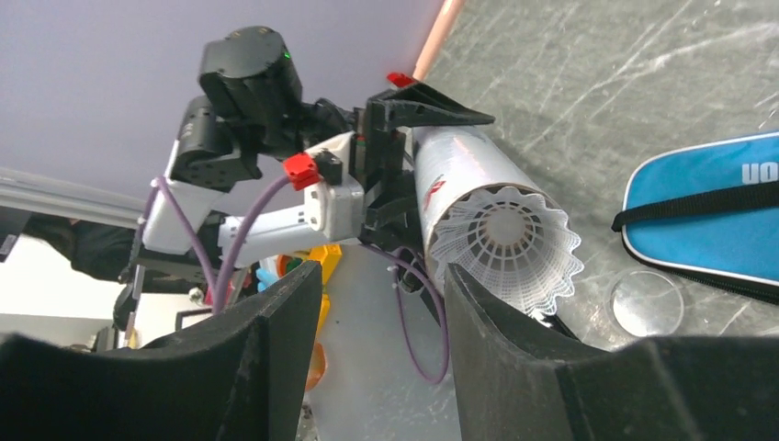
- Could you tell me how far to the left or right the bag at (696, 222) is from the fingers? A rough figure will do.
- 10 inches right.
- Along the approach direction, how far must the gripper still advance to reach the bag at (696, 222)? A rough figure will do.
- 5 inches.
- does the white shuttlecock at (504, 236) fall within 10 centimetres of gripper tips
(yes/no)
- Yes.
